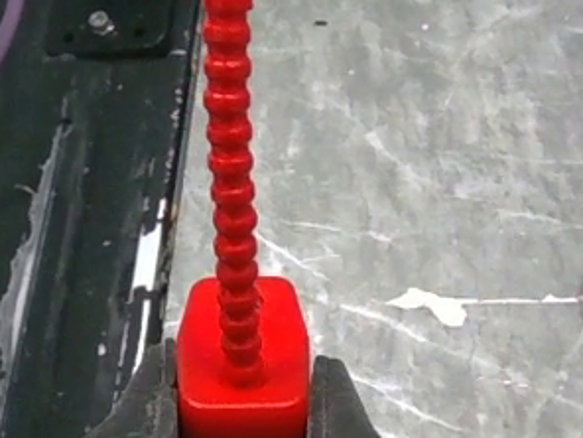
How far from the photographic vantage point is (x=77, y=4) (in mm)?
478

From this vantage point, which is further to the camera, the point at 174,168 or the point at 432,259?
the point at 174,168

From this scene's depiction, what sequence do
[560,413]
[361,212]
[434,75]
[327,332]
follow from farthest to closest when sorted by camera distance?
[434,75]
[361,212]
[327,332]
[560,413]

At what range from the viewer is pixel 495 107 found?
1.341 ft

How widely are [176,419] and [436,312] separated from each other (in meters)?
0.268

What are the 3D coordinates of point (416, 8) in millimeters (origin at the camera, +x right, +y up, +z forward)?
(64, 107, 445)

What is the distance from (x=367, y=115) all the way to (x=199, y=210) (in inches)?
3.68

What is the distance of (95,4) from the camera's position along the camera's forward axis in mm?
475

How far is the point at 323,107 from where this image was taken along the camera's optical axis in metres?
0.428

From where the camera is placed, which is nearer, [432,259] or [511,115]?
[432,259]

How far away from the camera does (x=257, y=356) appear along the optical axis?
111 millimetres

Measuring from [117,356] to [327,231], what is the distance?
0.111 metres

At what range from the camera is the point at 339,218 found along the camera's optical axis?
39.7cm

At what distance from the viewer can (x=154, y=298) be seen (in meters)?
0.396

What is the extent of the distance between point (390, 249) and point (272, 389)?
0.912 feet

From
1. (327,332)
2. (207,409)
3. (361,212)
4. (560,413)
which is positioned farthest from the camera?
(361,212)

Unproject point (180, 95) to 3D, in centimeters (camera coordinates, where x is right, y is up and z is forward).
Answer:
(-5.8, 6.3, 44.8)

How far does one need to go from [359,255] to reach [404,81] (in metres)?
0.096

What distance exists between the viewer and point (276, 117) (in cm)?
43.1

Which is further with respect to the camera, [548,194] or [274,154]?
[274,154]

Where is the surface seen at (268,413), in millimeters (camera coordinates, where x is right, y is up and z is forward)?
(-3, -25, 110)

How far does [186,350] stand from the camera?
11.8cm
